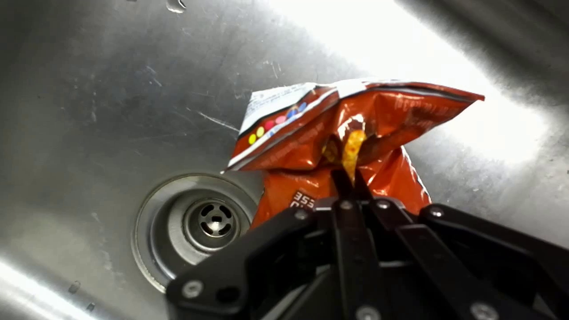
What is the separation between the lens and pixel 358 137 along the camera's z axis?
0.14 m

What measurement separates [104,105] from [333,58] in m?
0.18

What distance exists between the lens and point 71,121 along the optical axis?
261 millimetres

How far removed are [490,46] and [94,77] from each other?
29.7 centimetres

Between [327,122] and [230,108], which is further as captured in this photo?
[230,108]

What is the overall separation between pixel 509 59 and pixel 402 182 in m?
0.14

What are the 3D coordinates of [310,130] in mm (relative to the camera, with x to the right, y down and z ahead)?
(11, -12, 153)

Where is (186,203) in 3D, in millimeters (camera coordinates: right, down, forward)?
(-92, 43, 294)

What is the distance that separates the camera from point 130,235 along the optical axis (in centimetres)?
28.0

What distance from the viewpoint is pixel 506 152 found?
24.7 cm

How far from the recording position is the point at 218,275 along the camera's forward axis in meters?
0.09

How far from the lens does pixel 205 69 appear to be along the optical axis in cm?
25.0

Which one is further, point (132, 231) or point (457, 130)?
point (132, 231)

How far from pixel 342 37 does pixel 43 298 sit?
1.038ft

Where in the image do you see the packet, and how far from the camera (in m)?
(391, 117), 0.146 m

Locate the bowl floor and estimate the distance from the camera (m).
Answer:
(134,106), 0.258 m

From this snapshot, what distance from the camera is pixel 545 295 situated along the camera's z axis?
89 millimetres

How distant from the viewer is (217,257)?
0.315 feet

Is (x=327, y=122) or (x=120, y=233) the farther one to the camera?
(x=120, y=233)
